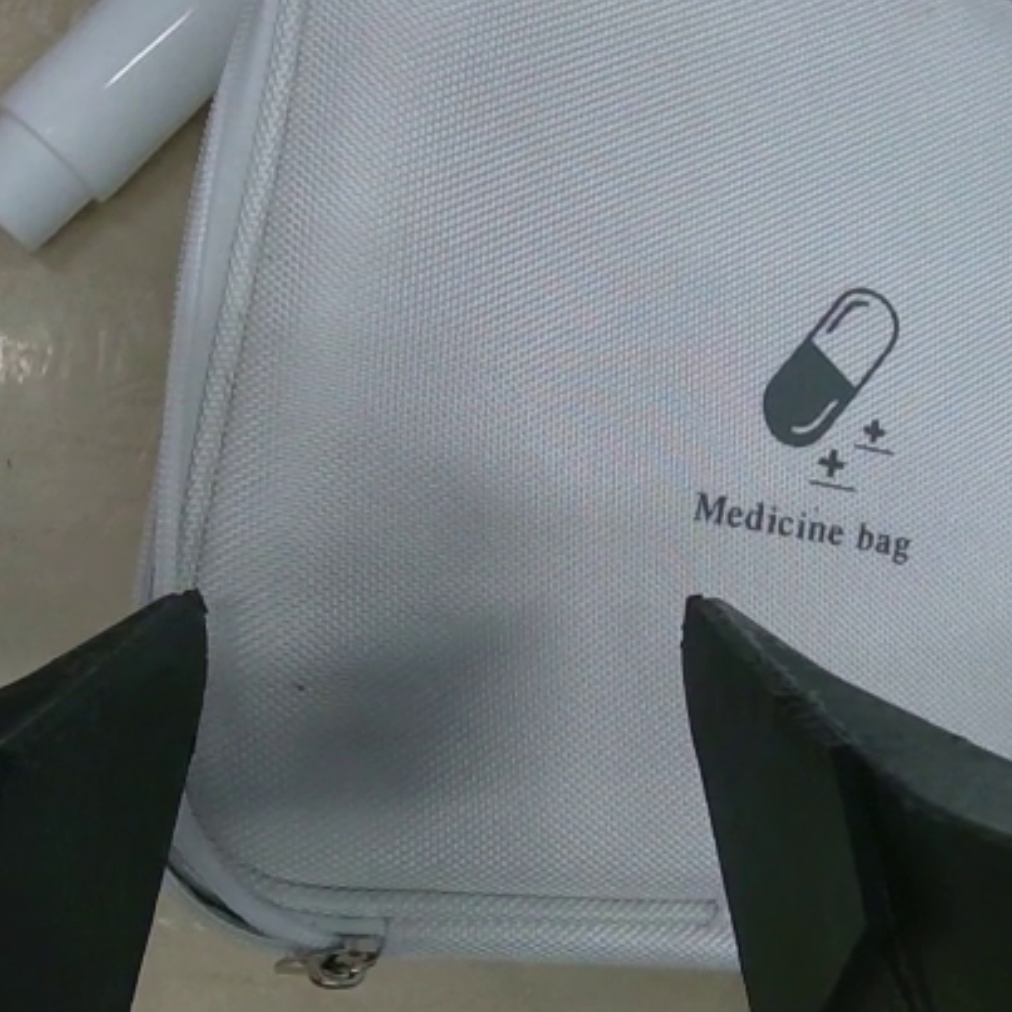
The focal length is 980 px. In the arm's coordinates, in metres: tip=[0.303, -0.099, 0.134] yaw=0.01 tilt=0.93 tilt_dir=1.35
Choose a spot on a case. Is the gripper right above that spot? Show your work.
Case: pixel (676, 229)
Going straight down, the gripper lands at: (397, 596)
Gap right in the image ~ 0.055 m
Gap up in the image ~ 0.071 m
Image right, in the arm's axes = (cos(yaw), sin(yaw)) = (cos(0.01), sin(0.01)) = (1.000, 0.010)
Image up, in the arm's axes = (-sin(yaw), cos(yaw)) = (-0.010, 1.000)
Move = gap right * image right + gap up * image up = 0.055 * (1.000, 0.010) + 0.071 * (-0.010, 1.000) = (0.054, 0.072) m
New position = tip + move = (0.303, -0.099) + (0.054, 0.072) = (0.357, -0.027) m
Distance to move = sqrt(0.054**2 + 0.072**2) = 0.090 m
Lined up (within 0.02 m)? 0.090 >= 0.02, so no
